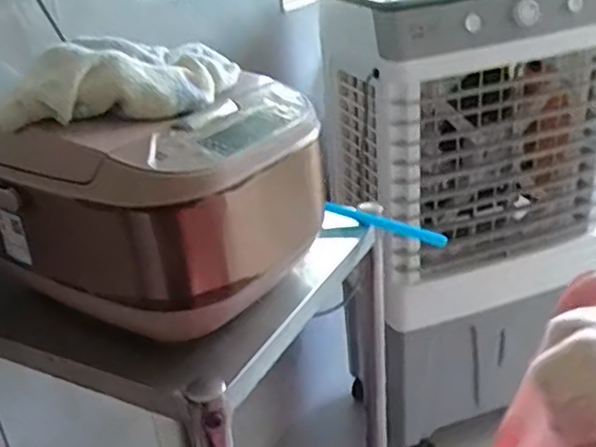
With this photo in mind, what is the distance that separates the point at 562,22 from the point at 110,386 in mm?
1000

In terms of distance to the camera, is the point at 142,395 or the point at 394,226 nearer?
the point at 142,395

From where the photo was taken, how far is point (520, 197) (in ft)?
4.368

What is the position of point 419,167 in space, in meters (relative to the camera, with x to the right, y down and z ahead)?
(0.219, -0.102, 1.203)

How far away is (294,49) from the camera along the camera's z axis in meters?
1.410

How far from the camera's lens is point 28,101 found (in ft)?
1.816

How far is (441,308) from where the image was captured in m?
1.350

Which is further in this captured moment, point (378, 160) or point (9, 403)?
point (378, 160)

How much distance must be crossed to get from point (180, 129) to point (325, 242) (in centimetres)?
26.5

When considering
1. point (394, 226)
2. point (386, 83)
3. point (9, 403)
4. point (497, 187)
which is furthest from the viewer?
point (497, 187)

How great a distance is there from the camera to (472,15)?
1108 mm

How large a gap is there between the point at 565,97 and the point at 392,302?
1.667ft

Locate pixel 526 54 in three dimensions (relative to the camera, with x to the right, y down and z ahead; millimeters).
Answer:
(402, -298, 1183)

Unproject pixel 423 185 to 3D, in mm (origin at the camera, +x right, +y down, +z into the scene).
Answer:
(236, -72, 1257)

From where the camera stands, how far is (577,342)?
362 millimetres

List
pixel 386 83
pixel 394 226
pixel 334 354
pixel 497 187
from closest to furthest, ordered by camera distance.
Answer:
pixel 394 226, pixel 386 83, pixel 497 187, pixel 334 354

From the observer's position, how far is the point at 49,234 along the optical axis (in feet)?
1.951

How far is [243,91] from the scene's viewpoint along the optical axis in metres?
0.666

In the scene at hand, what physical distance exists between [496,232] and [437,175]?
198mm

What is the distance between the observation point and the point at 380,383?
3.286ft

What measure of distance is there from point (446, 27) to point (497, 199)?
1.234 feet

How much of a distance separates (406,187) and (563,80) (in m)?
0.361

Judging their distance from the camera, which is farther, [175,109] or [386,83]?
[386,83]
